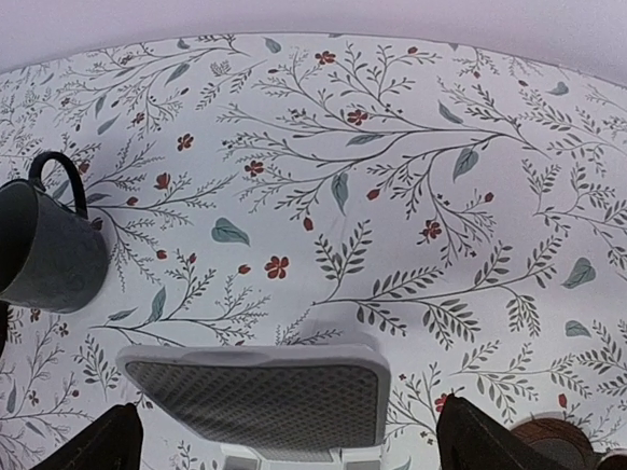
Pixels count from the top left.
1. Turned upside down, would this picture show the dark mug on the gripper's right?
yes
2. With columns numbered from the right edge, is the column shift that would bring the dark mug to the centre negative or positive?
negative
